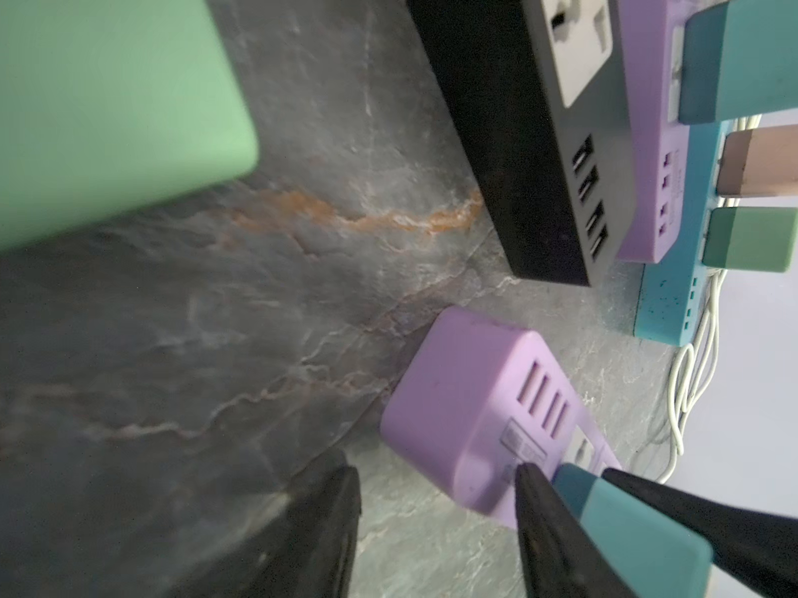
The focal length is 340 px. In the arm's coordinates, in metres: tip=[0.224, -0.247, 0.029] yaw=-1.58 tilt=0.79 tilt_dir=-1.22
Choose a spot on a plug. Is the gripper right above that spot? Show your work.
Plug: at (635, 538)
Going straight down, the gripper lands at: (427, 488)
Offset right in the image: about 0.046 m
Offset up in the image: about -0.020 m
Image right, in the arm's axes = (cos(yaw), sin(yaw)) = (cos(-1.58), sin(-1.58)) = (-0.009, -1.000)
Image up, in the arm's axes = (-sin(yaw), cos(yaw)) = (1.000, -0.009)
Move = offset right * image right + offset up * image up = 0.046 * (-0.009, -1.000) + (-0.020) * (1.000, -0.009) = (-0.020, -0.046) m
Target = tip + move = (0.224, -0.247) + (-0.020, -0.046) = (0.204, -0.293) m
Distance to move = sqrt((-0.020)^2 + (-0.046)^2) = 0.050 m
Lined up (within 0.02 m)? 0.050 >= 0.02, so no
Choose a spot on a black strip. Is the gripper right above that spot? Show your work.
Black strip: at (541, 156)
Going straight down, the gripper lands at: (427, 488)
Offset right in the image: about 0.035 m
Offset up in the image: about 0.085 m
Image right, in the arm's axes = (cos(yaw), sin(yaw)) = (cos(-1.58), sin(-1.58)) = (-0.009, -1.000)
Image up, in the arm's axes = (-sin(yaw), cos(yaw)) = (1.000, -0.009)
Move = offset right * image right + offset up * image up = 0.035 * (-0.009, -1.000) + 0.085 * (1.000, -0.009) = (0.085, -0.036) m
Target = tip + move = (0.224, -0.247) + (0.085, -0.036) = (0.309, -0.283) m
Distance to move = sqrt(0.085^2 + (-0.036)^2) = 0.092 m
Lined up (within 0.02 m)? 0.092 >= 0.02, so no
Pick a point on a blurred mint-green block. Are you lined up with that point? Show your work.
Blurred mint-green block: at (75, 119)
Going straight down, the gripper lands at: (427, 488)
Offset right in the image: about -0.057 m
Offset up in the image: about 0.078 m
Image right, in the arm's axes = (cos(yaw), sin(yaw)) = (cos(-1.58), sin(-1.58)) = (-0.009, -1.000)
Image up, in the arm's axes = (-sin(yaw), cos(yaw)) = (1.000, -0.009)
Move = offset right * image right + offset up * image up = -0.057 * (-0.009, -1.000) + 0.078 * (1.000, -0.009) = (0.079, 0.056) m
Target = tip + move = (0.224, -0.247) + (0.079, 0.056) = (0.303, -0.191) m
Distance to move = sqrt(0.079^2 + 0.056^2) = 0.097 m
Lined up (within 0.02 m)? 0.097 >= 0.02, so no
